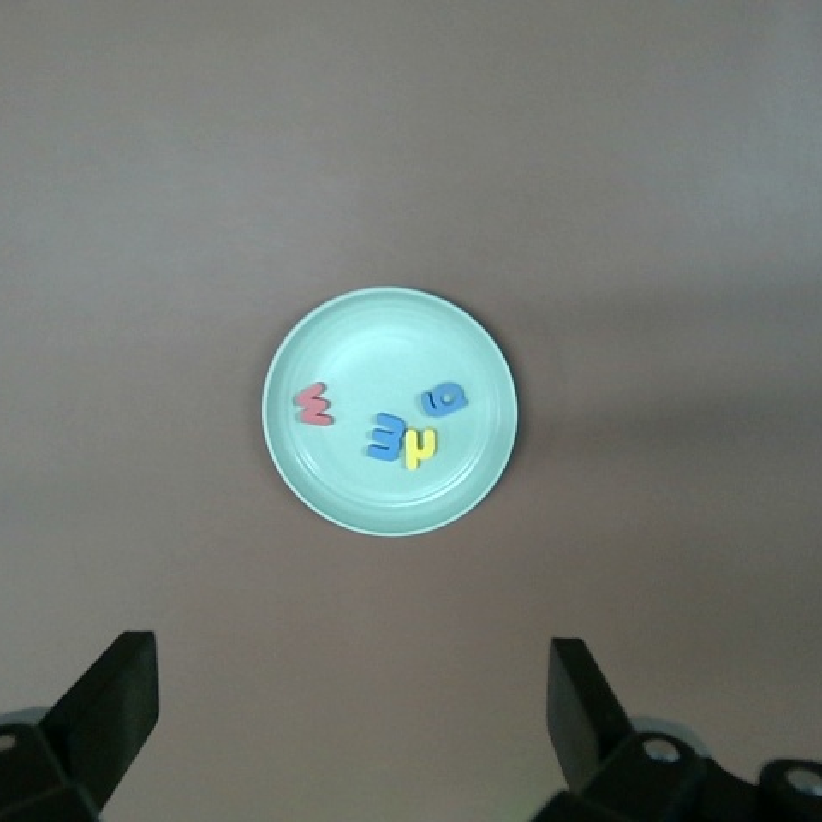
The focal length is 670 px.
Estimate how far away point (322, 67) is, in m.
0.490
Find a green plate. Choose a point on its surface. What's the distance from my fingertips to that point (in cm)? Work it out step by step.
Where the fingertips would meet: at (355, 669), depth ≈ 16.4 cm
Green plate: at (379, 346), depth ≈ 53.2 cm
Ahead = object depth − fingertip depth = 53.2 − 16.4 = 36.8 cm
Right of the fingertips ≈ -0.4 cm
Down from the fingertips ≈ -11.9 cm
Straight-line distance = √(ahead² + right² + down²) = √(36.8² + (-0.4)² + (-11.9)²) = 38.7 cm
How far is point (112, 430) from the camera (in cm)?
56.1
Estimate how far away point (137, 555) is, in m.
0.586
